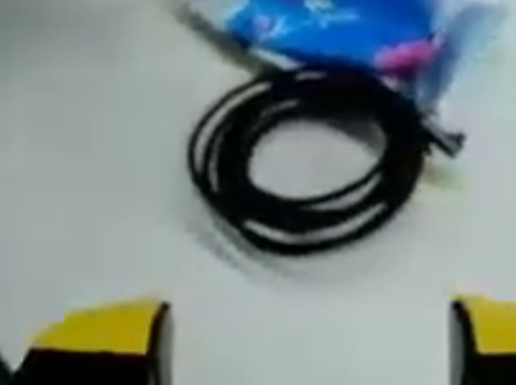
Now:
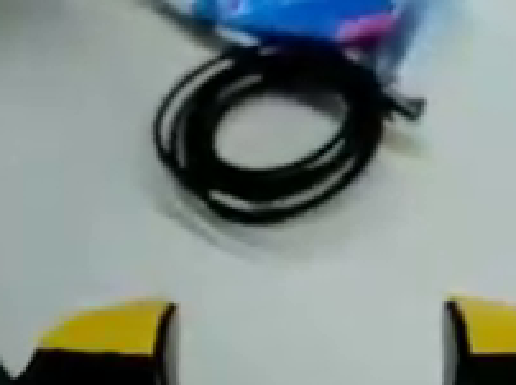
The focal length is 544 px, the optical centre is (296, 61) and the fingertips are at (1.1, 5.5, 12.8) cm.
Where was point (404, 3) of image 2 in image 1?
[444, 32]
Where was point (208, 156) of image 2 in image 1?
[241, 183]
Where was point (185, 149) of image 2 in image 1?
[217, 173]
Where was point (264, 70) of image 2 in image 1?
[301, 95]
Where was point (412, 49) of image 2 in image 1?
[452, 81]
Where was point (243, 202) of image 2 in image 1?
[278, 233]
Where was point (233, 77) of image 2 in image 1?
[270, 101]
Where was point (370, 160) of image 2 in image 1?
[408, 195]
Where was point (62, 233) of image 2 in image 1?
[87, 252]
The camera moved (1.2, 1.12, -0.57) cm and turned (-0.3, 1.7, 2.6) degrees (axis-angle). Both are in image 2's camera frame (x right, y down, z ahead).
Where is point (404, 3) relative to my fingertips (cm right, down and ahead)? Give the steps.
In image 1: (444, 32)
Lens distortion: too large to triangulate
Estimated depth ≈ 30.4 cm
Right of the camera ≈ 6.2 cm
Down from the camera ≈ -3.3 cm
From the fingertips = (right, down, depth) - fingertips = (6.2, -3.3, 30.4) - (1.1, 5.5, 12.8) = (5.1, -8.8, 17.6) cm
If I closed now, would that point be between the fingertips? no
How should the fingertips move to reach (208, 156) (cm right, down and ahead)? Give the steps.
In image 1: (241, 183)
Lens distortion: small
With the camera's turn undone = (241, 183) rotated by (0.3, -1.7, -2.6) degrees = (230, 183)
Shift in y = 183 - 156 = 27 px
Pixels from centre = 183 - 61 = 122 px
Depth = (focal length × move down - pixels from centre × move ahead) / shift = (544 × 1.12 - 122 × (-0.57)) / 27 = (609.28 - (-69.54)) / 27 = 678.82 / 27 = 25.1 cm
Right of the camera ≈ -4.2 cm
Down from the camera ≈ 4.5 cm
From the fingertips = (right, down, depth) - fingertips = (-4.2, 4.5, 25.1) - (1.1, 5.5, 12.8) = (-5.3, -1.0, 12.3) cm
If I closed now, would that point be between the fingertips? no
